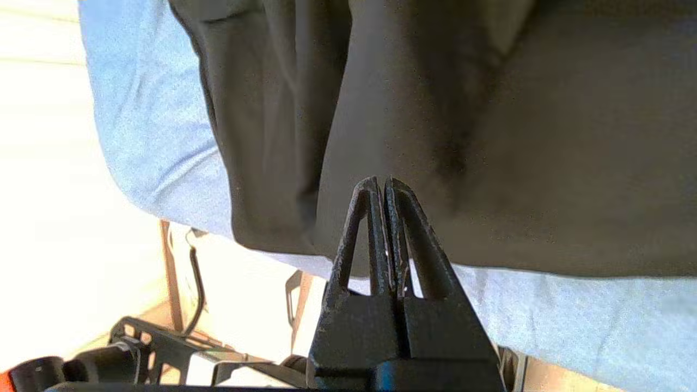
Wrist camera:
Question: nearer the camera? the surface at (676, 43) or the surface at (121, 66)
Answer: surface at (676, 43)

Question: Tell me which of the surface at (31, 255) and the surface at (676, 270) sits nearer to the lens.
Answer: surface at (676, 270)

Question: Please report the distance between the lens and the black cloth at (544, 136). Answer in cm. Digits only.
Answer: 21.6

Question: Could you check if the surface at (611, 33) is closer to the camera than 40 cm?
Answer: yes

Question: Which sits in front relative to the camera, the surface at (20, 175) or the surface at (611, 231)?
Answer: surface at (611, 231)

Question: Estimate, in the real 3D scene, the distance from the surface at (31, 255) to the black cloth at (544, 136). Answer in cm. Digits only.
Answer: 180.3

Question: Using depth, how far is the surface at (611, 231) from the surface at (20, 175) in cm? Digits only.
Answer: 173.2

